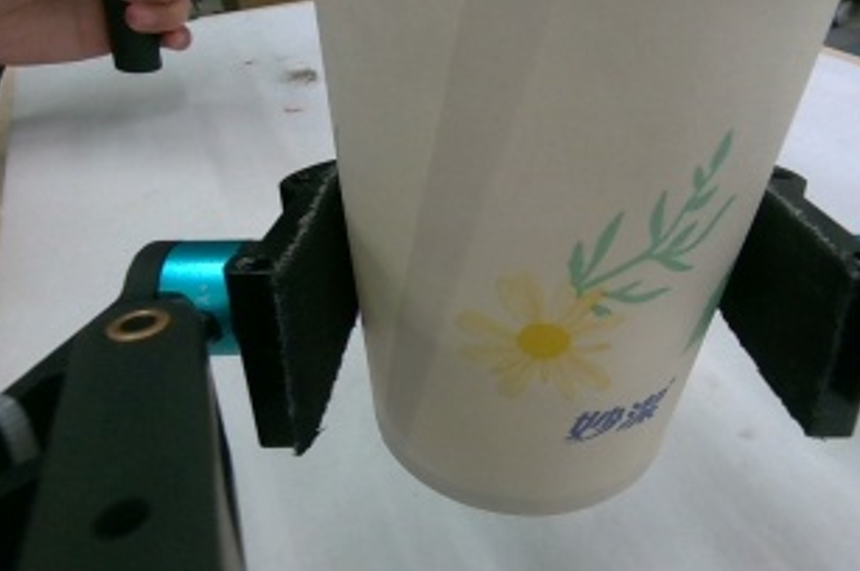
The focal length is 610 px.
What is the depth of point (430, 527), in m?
0.155
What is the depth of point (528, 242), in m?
0.066
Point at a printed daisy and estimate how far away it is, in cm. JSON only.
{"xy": [530, 348], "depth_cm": 7.3}
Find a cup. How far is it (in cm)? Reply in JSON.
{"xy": [572, 40], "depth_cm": 5.5}
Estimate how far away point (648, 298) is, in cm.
7.2
